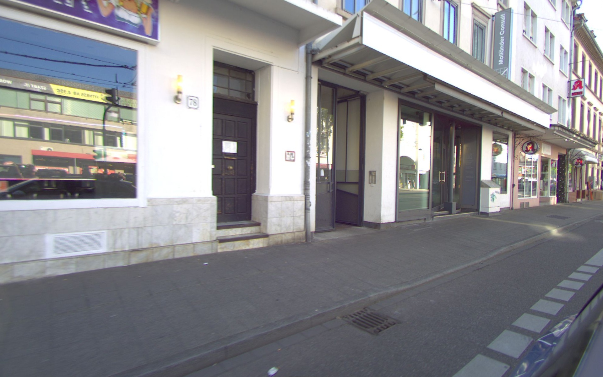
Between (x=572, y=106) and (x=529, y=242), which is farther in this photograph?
(x=572, y=106)

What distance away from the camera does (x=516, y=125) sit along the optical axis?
13.8m

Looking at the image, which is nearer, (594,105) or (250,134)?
(250,134)

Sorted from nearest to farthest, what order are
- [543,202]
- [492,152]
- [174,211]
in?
[174,211] → [492,152] → [543,202]

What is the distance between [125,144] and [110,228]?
115 cm

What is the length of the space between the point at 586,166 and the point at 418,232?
26375 millimetres

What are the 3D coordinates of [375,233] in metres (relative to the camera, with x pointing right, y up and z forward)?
(1.88, -1.14, 7.52)

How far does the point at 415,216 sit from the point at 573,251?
3533mm

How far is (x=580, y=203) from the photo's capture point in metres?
19.2

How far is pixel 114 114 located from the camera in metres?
4.42

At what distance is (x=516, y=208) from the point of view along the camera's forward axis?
46.0 ft

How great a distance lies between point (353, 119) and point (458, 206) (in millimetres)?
6342

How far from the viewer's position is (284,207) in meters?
6.18

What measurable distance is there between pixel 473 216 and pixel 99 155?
1137cm

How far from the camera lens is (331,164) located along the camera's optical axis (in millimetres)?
7932

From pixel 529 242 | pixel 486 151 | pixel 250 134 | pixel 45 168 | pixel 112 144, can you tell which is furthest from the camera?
pixel 486 151

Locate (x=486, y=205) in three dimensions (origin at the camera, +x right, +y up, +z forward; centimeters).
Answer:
(735, -76, 1214)

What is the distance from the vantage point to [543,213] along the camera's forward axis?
13047 mm

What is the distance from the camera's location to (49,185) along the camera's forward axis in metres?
4.47

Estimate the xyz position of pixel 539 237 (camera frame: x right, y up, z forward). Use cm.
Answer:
(664, -140, 856)

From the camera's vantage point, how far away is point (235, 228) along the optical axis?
5795 mm

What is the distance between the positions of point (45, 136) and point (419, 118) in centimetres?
1109

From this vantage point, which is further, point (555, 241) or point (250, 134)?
point (555, 241)
